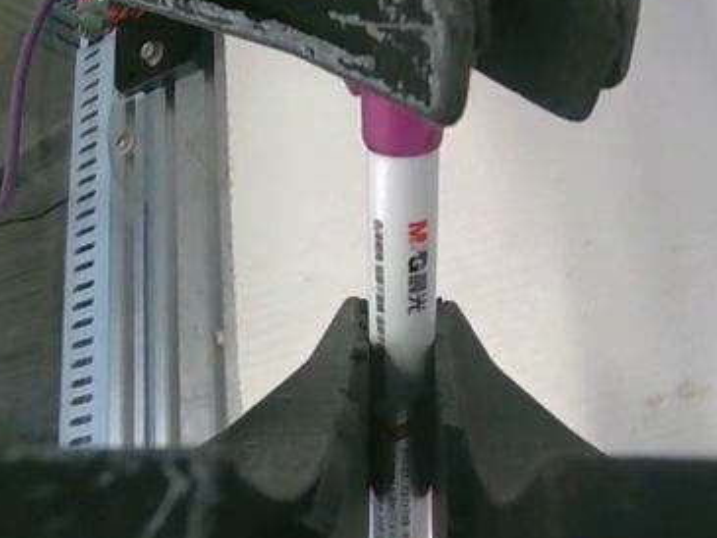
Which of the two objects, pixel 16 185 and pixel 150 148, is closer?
pixel 150 148

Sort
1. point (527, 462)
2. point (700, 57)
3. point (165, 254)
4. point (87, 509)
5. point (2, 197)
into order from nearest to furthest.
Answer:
point (87, 509) < point (527, 462) < point (700, 57) < point (165, 254) < point (2, 197)

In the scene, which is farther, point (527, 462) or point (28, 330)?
point (28, 330)

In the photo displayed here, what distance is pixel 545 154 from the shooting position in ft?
1.03

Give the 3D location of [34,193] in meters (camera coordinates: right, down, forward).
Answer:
(-0.206, -0.049, 0.499)

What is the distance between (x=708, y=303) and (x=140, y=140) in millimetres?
324

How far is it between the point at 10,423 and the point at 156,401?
11.6 cm

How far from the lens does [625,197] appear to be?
0.965ft

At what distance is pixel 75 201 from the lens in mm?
472

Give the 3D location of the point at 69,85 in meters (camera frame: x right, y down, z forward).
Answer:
(-0.188, -0.120, 0.505)

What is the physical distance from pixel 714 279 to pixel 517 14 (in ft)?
0.73

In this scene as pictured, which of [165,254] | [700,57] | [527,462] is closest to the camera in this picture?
[527,462]

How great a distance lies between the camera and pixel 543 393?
0.30 m

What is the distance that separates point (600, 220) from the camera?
29.7cm

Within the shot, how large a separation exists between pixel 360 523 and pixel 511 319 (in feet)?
0.72

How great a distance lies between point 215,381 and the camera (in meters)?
0.39

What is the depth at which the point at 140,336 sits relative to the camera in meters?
0.42

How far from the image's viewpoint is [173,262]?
0.42 meters

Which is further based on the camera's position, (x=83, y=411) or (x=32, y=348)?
(x=32, y=348)

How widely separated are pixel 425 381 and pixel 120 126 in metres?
0.39

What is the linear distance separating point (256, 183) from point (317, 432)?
31.9 cm

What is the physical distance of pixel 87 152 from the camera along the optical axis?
47.5 centimetres

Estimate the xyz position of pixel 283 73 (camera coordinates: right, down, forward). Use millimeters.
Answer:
(-39, -103, 401)
